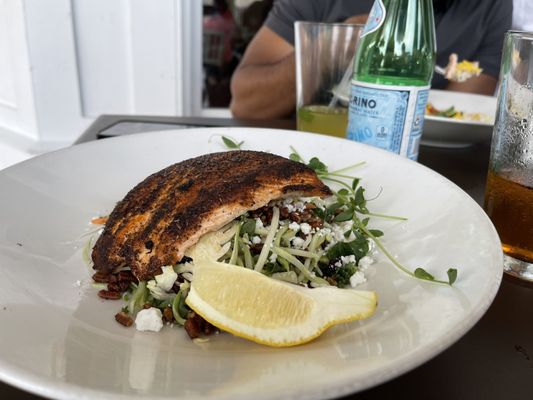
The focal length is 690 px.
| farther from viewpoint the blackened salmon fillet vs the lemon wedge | The blackened salmon fillet. |
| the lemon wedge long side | 10 centimeters. |
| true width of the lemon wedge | 3 centimeters. |
